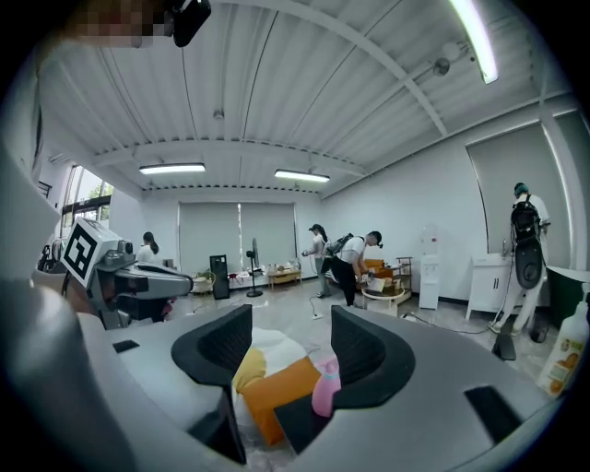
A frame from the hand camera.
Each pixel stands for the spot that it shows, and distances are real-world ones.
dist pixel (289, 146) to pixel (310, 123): 0.57 metres
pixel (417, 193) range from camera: 2.01 metres
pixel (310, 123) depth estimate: 1.63 metres
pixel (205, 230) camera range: 3.31 metres
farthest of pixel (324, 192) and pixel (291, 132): pixel (324, 192)
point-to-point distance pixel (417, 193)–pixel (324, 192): 2.68 metres
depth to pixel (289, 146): 2.11 metres
